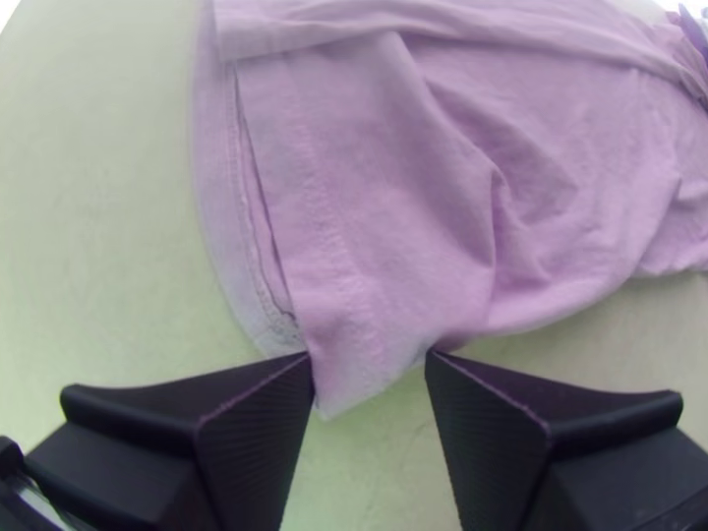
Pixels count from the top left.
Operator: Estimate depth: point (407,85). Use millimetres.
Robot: 132 mm
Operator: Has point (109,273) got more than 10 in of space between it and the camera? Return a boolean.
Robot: false
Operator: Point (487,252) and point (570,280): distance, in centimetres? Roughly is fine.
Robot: 4 cm
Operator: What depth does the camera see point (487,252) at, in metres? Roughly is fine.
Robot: 0.13 m
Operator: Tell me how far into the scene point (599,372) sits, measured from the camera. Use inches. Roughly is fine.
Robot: 6 in
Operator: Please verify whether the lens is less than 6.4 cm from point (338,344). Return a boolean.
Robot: false
